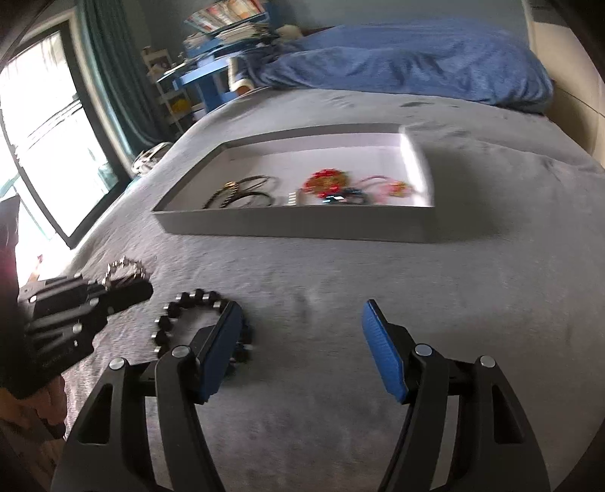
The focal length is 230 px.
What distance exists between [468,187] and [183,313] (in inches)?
12.44

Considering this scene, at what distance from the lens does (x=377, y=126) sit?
27.5cm

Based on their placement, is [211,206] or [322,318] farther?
[211,206]

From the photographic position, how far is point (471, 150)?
10.44 inches

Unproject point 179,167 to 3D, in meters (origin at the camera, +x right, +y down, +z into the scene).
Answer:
(-0.247, -0.167, 0.415)

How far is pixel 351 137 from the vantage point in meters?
0.29

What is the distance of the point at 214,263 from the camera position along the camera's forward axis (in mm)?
207

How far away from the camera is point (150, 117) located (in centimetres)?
143.9

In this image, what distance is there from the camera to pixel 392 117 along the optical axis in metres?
0.39

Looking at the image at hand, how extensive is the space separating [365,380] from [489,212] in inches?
7.87

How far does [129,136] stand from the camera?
4.331ft

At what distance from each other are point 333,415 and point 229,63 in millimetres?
1160

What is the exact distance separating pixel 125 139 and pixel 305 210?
197.4 centimetres

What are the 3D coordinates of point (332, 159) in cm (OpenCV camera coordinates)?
(4.3, -11.7, 29.0)

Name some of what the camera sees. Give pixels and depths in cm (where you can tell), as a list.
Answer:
- grey bed cover (378, 273): 16.3 cm
- tray (287, 226): 19.5 cm
- window (45, 125)

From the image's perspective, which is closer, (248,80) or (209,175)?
(209,175)

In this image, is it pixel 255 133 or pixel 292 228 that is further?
pixel 255 133

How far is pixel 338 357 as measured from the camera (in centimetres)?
12.7
